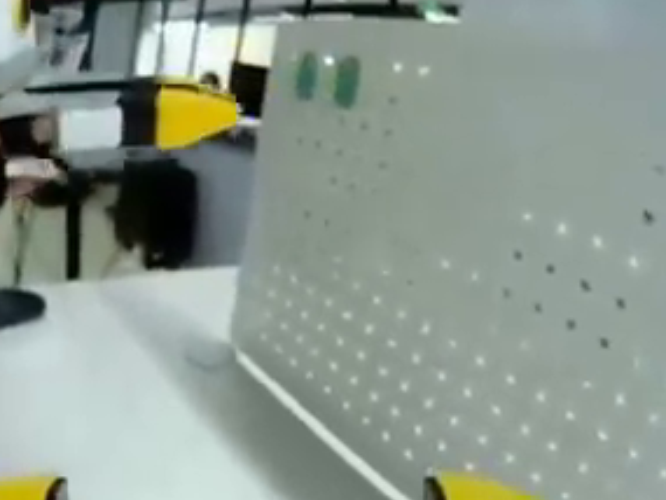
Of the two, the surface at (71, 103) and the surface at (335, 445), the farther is the surface at (335, 445).
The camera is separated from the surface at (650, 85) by 9.0 inches.
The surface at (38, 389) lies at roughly 15.7 inches from the camera.
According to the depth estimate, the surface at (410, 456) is 14.7 inches from the camera.
